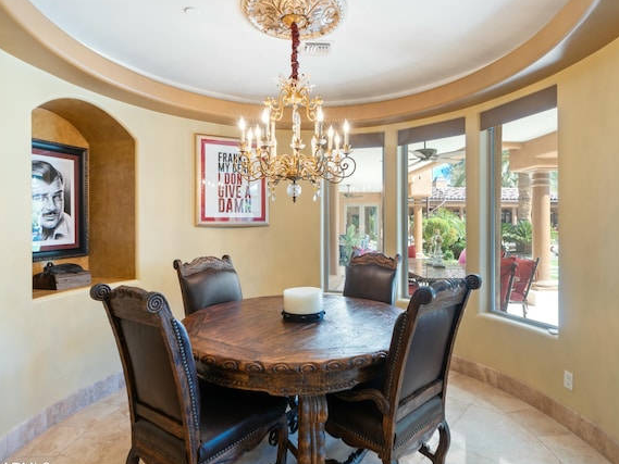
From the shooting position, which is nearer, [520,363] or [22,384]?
[22,384]

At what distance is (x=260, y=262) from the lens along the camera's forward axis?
409cm

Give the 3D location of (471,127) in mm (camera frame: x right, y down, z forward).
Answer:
(1426, -919, 3369)

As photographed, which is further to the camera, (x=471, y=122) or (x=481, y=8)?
(x=471, y=122)

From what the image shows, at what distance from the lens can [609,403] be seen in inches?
87.0

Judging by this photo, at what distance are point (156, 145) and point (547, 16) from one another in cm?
303

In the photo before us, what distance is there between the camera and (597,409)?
229 centimetres

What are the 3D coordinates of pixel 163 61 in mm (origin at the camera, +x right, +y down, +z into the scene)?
(-1059, -1242, 2796)

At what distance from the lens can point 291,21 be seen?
2.18 m

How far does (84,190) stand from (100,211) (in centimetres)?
23

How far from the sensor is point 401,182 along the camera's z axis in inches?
158

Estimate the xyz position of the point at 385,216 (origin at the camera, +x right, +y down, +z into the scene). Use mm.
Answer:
(799, -160, 4020)

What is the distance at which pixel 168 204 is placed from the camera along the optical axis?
3511mm

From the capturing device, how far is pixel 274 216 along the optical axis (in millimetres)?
4146

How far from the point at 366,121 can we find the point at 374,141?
306 mm

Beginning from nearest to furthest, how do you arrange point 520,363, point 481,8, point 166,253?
point 481,8 < point 520,363 < point 166,253

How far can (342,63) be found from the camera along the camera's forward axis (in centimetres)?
287

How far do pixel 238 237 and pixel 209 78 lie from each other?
1554mm

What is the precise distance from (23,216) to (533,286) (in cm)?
365

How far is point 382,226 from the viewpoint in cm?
412

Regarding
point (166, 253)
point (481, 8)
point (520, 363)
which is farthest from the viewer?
point (166, 253)

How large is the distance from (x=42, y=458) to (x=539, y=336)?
10.9 ft
